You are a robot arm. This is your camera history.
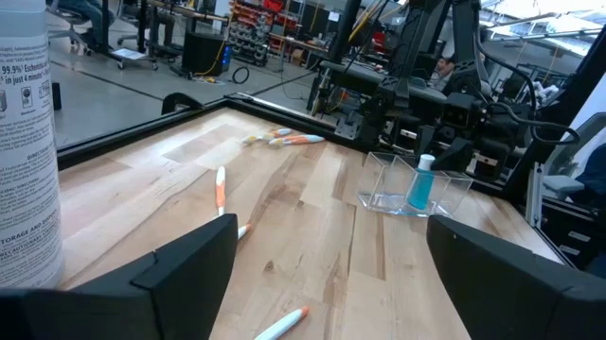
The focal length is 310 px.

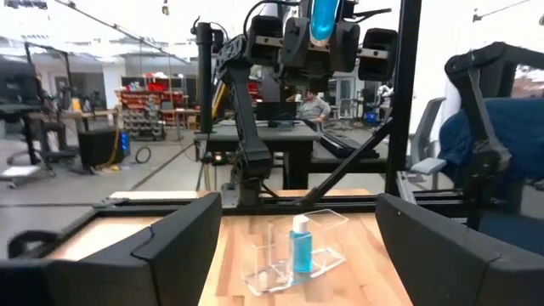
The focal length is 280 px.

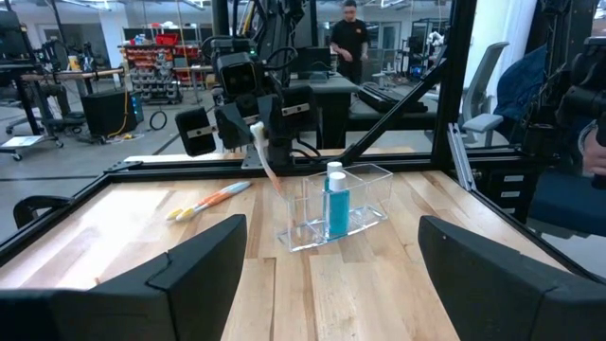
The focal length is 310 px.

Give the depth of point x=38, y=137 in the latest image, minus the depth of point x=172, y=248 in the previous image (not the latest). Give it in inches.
137.8 inches
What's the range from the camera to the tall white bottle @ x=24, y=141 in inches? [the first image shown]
6.6 inches
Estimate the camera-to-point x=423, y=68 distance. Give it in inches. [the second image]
142.6 inches
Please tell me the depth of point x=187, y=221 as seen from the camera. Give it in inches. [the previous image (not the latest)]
3.1 inches
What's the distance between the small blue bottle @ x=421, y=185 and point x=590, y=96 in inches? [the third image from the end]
17.7 inches
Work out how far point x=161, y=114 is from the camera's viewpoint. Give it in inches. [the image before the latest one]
202.6 inches
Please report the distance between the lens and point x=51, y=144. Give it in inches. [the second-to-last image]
150.5 inches
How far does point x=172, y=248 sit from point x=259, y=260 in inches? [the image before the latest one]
17.7 inches
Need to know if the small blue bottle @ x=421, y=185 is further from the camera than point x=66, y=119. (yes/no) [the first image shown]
no
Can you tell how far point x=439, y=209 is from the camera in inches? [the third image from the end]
17.6 inches
